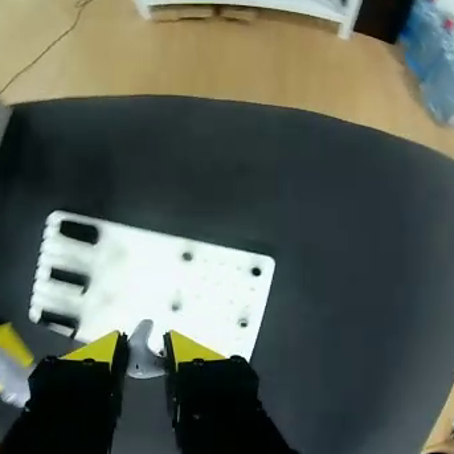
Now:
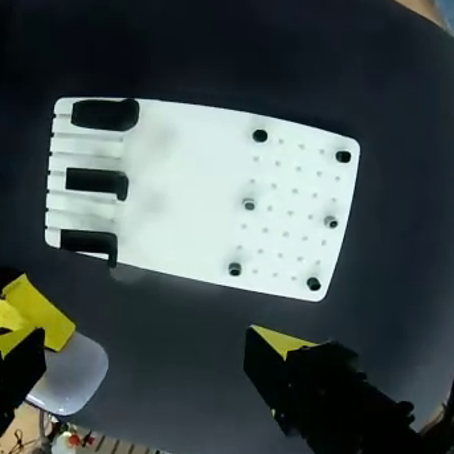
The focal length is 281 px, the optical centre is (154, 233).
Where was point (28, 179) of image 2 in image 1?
[23, 267]
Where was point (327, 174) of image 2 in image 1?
[243, 285]
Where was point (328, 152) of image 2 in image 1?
[244, 269]
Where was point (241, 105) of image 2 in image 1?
[178, 231]
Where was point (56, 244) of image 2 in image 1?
[35, 320]
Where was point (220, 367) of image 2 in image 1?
[155, 434]
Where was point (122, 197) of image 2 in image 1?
[87, 291]
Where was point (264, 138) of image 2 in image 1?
[191, 258]
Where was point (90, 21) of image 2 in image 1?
[82, 152]
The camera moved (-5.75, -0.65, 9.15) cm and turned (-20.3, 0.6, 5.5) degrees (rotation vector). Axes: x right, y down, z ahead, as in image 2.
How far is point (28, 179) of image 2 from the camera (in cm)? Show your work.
Match in image 1: (23, 267)
Lens distortion: too large to triangulate
Estimated depth ≈ 28.7 cm
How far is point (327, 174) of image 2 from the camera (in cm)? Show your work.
Match in image 1: (243, 285)
Lens distortion: too large to triangulate
Estimated depth ≈ 21.0 cm
